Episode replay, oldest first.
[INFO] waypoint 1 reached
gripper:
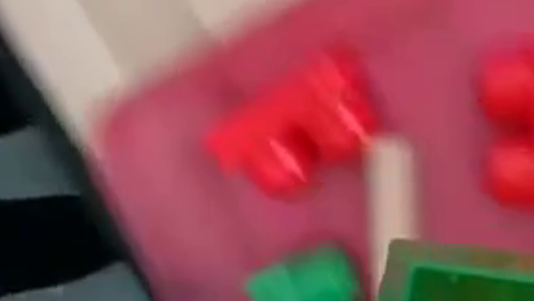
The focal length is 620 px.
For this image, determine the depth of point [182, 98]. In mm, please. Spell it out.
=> Two hundred eighty-nine millimetres
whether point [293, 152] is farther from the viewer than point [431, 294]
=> Yes
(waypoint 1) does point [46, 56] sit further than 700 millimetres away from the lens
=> No
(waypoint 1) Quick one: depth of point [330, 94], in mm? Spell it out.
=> Two hundred thirty-one millimetres
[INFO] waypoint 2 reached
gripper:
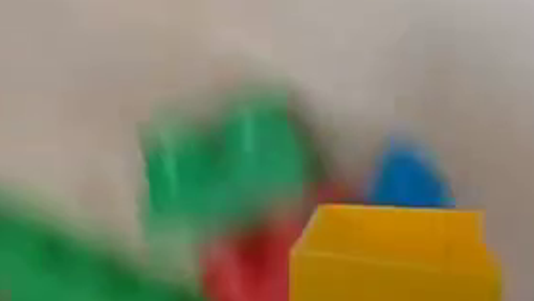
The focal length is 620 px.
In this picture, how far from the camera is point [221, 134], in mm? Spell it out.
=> Two hundred nineteen millimetres
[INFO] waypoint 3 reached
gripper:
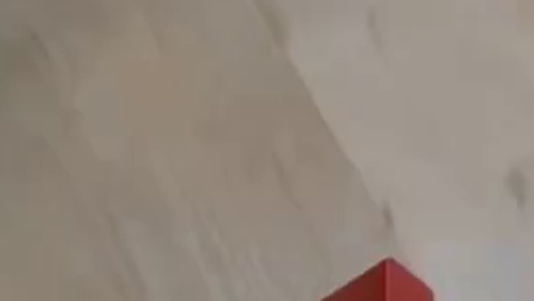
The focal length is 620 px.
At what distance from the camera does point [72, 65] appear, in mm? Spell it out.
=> Two hundred ninety-six millimetres
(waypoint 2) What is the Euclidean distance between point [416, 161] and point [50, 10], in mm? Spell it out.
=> One hundred fifty-six millimetres
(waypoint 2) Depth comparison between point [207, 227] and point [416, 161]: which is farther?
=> Point [207, 227]
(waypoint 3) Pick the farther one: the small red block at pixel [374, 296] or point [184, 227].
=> Point [184, 227]
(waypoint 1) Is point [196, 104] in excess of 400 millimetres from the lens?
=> No
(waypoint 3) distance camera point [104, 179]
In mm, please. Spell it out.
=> Two hundred sixty-nine millimetres
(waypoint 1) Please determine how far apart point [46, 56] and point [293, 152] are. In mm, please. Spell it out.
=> One hundred fifty-two millimetres
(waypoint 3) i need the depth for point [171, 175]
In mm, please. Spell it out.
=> Two hundred sixty-three millimetres
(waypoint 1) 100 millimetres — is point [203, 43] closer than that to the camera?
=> No
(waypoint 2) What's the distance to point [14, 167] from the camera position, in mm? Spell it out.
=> Two hundred seventy-three millimetres
